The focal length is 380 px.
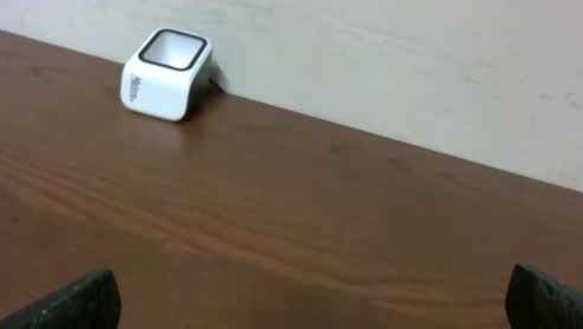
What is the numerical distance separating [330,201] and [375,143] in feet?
0.606

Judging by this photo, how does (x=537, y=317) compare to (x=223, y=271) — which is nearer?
(x=537, y=317)

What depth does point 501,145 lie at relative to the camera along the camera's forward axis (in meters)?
0.571

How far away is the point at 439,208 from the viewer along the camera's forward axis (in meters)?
0.456

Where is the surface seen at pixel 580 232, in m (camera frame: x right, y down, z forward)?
(0.373, 0.088, 0.473)

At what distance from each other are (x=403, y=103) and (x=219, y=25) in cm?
29.8

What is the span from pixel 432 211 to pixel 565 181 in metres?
0.298

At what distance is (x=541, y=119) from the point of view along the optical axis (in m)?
0.543

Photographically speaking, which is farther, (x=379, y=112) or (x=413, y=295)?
(x=379, y=112)

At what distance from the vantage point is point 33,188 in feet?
1.140

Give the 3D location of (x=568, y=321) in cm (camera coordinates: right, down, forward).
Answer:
(5.3, 3.0, 7.0)

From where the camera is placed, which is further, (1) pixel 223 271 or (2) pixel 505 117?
(2) pixel 505 117

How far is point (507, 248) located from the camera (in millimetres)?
412

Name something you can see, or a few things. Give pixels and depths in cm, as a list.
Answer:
- scanner [166, 73]: 47.6 cm
- worktop [287, 223]: 37.6 cm

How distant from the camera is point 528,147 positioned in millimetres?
566

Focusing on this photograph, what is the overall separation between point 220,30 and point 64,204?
1.128ft

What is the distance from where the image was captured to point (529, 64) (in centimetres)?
51.2

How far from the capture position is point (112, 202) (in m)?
0.353
